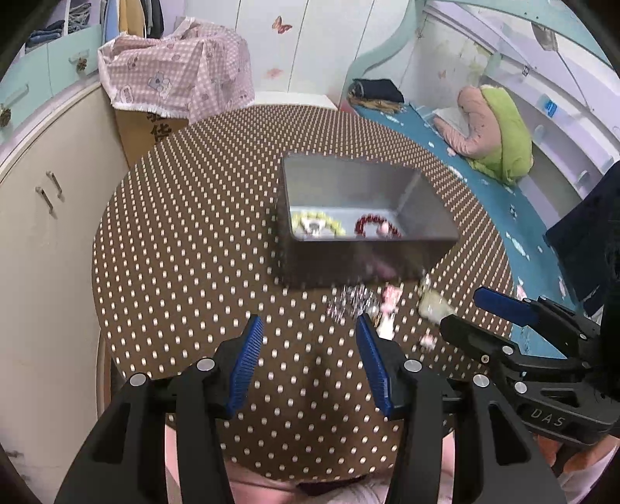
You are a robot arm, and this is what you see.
> Estimate the distance from the camera to the spot at pixel (327,402). Reply in plain English.
About 15.1 cm.
> Say the depth of the spot at pixel (411,210). Reply in plain English.
Around 24.2 cm.
> Let me know the depth of the spot at pixel (395,81). Reply in plain English.
132.7 cm.
> Order the spot at pixel (447,100) and the spot at pixel (275,233) by distance to the camera: which is closest? Reply in plain English.
the spot at pixel (275,233)
> What is the depth value of the spot at pixel (288,422)? Reply in plain English.
Looks like 13.9 cm.
> Based on this photo, what's the distance between the spot at pixel (375,454) and the spot at pixel (395,81)? Reply in plain English.
~197.7 cm
